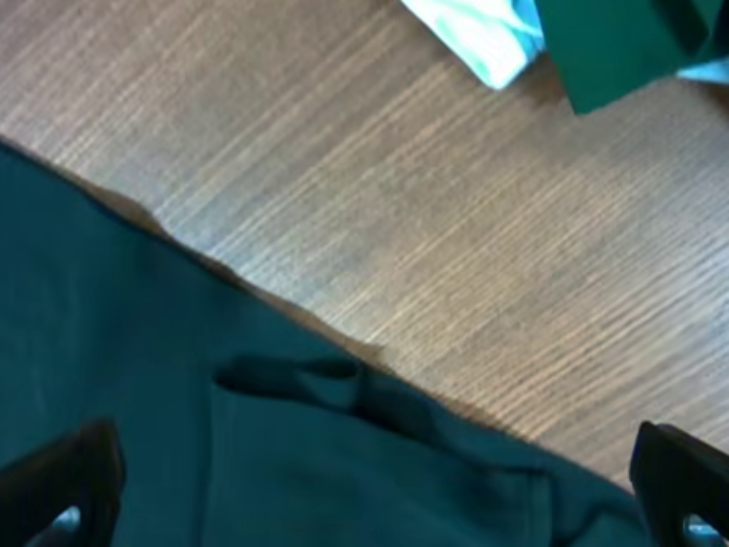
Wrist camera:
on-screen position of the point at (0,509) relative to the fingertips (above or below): below
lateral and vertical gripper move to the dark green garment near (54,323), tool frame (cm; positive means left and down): 15, 5
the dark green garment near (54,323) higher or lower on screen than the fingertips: higher
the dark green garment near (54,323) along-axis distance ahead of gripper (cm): 13
